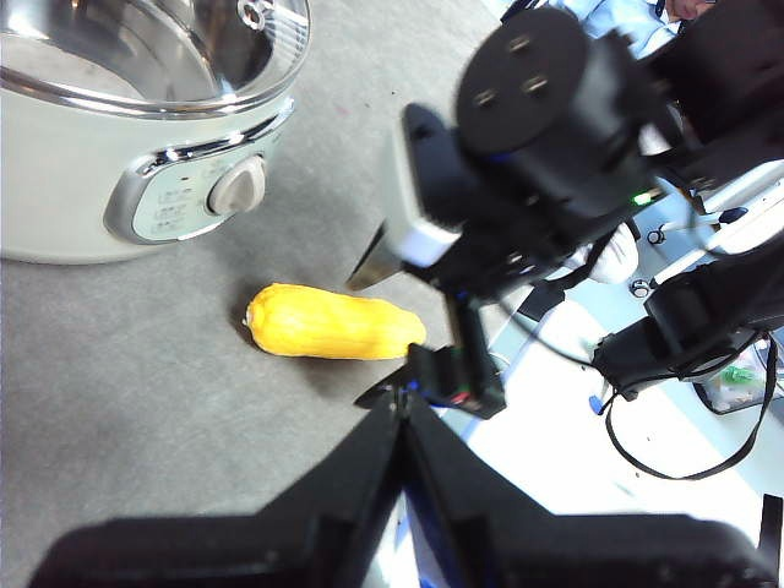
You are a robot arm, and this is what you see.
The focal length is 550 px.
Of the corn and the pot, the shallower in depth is the pot.
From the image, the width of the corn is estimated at 42 millimetres.
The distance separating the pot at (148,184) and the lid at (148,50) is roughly 178 millimetres.
